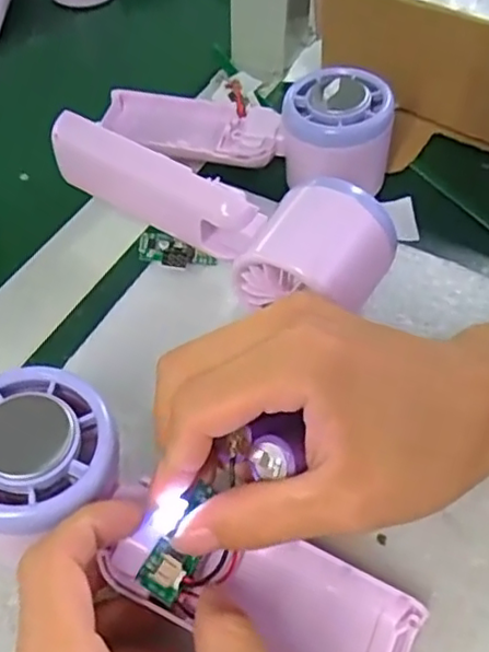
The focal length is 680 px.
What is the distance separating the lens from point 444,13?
1.186 feet

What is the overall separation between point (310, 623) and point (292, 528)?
0.154ft

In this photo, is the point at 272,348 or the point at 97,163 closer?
the point at 272,348

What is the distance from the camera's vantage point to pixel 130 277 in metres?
0.337

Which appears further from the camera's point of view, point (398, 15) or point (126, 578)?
point (398, 15)

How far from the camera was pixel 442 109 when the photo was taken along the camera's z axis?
1.317 feet

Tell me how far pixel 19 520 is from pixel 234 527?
6.5cm

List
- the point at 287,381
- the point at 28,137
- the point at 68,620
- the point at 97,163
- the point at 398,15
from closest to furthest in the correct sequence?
the point at 68,620, the point at 287,381, the point at 97,163, the point at 398,15, the point at 28,137

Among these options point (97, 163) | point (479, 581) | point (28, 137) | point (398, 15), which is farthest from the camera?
point (28, 137)

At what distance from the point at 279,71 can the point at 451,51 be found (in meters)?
0.124

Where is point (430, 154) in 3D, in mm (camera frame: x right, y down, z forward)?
(110, -102, 405)

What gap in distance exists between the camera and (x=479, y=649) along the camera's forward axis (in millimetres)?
231

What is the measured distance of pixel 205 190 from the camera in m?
0.297

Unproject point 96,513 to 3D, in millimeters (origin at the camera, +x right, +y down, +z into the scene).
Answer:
(-45, 57, 204)

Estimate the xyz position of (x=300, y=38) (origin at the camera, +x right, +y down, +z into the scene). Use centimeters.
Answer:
(3.9, -20.3, 47.8)

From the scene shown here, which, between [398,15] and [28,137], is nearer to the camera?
[398,15]

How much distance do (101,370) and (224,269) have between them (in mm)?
77

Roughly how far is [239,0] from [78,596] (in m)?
0.375

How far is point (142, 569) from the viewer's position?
216 mm

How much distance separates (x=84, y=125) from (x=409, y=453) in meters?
0.210

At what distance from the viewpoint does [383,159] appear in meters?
0.362

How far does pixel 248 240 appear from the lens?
0.300 meters

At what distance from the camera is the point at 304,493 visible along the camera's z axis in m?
0.203
